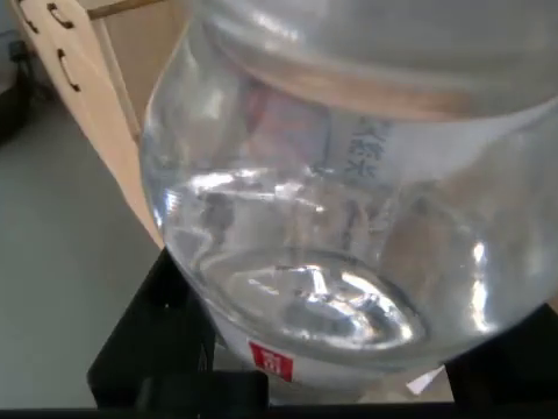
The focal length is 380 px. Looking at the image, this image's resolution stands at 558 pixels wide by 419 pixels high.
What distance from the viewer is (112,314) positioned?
3.822ft

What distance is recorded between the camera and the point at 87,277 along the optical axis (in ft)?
4.106

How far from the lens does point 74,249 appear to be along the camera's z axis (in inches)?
52.03

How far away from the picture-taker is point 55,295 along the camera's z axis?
1.219 metres

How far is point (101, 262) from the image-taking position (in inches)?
50.54

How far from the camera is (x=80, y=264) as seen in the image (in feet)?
4.214
